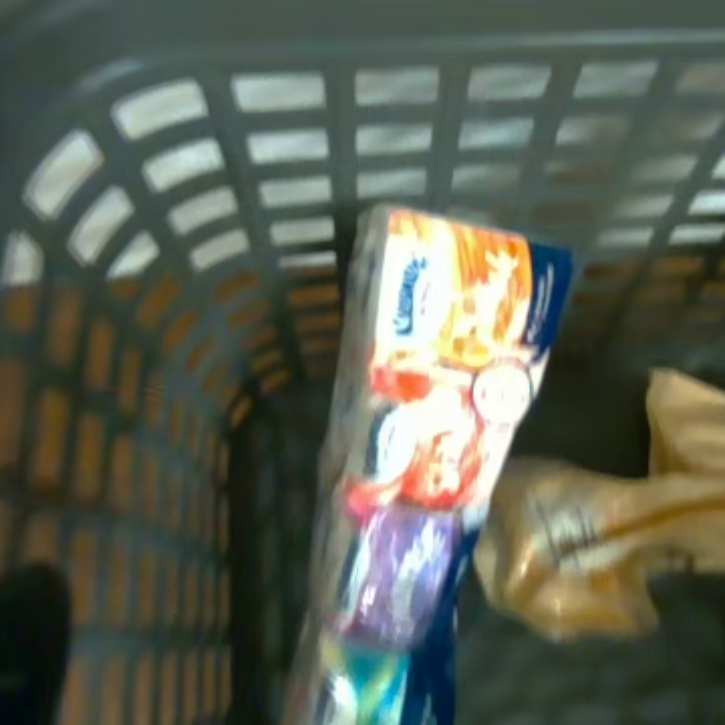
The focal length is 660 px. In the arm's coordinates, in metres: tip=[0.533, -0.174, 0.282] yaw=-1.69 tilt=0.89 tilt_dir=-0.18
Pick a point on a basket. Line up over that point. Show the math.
Basket: at (101, 170)
Spot straight below the gripper: (384, 638)
Gap right in the image ≈ -0.092 m
Gap up in the image ≈ 0.125 m
Image right, in the arm's axes = (cos(yaw), sin(yaw)) = (cos(-1.69), sin(-1.69)) = (-0.119, -0.993)
Image up, in the arm's axes = (-sin(yaw), cos(yaw)) = (0.993, -0.119)
Move = gap right * image right + gap up * image up = -0.092 * (-0.119, -0.993) + 0.125 * (0.993, -0.119) = (0.135, 0.076) m
Target = tip + move = (0.533, -0.174) + (0.135, 0.076) = (0.668, -0.098) m
Length of the move = sqrt(0.135^2 + 0.076^2) = 0.155 m
Lined up before moving (within 0.02 m)? 0.155 >= 0.02, so no
